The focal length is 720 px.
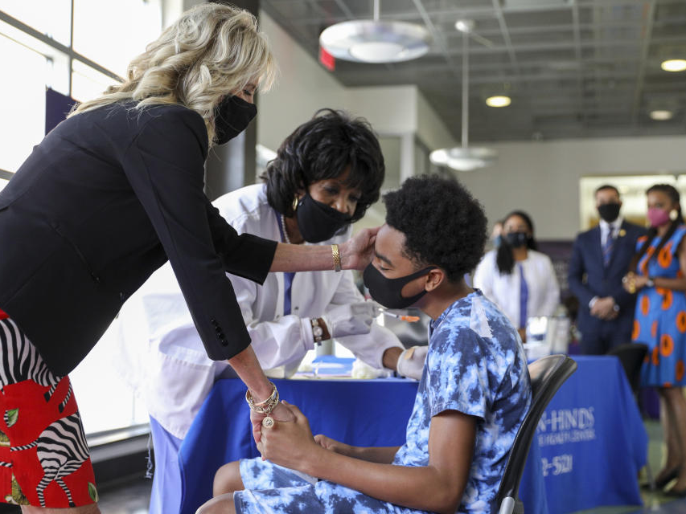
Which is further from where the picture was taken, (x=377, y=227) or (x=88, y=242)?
(x=377, y=227)

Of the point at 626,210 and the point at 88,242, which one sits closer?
the point at 88,242

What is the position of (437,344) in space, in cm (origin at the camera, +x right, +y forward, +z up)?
(17, 130, -16)

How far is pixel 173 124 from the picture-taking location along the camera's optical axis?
1.28m

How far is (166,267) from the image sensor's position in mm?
2183

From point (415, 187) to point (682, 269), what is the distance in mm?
3054

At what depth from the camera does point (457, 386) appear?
1.21m

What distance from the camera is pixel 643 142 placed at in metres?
11.8

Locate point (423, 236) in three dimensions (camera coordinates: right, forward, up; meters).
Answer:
(0.16, 1.43, 0.04)

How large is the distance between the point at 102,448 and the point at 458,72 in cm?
639

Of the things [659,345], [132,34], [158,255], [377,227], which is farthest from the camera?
[132,34]

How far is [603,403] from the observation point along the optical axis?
321 cm

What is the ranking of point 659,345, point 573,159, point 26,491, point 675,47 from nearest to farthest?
point 26,491 → point 659,345 → point 675,47 → point 573,159

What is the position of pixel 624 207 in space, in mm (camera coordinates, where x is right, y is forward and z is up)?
(5448, 13866, 957)

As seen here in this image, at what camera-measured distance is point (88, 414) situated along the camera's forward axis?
4303 mm

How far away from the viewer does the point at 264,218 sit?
6.84 feet

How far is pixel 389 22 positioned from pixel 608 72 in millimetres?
5009

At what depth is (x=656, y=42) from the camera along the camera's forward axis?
302 inches

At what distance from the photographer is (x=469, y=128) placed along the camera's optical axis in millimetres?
11629

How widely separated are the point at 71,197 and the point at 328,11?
6.16 meters

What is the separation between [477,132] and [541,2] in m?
5.33

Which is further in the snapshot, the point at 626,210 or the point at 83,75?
the point at 626,210

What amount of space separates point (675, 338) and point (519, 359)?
9.90 feet
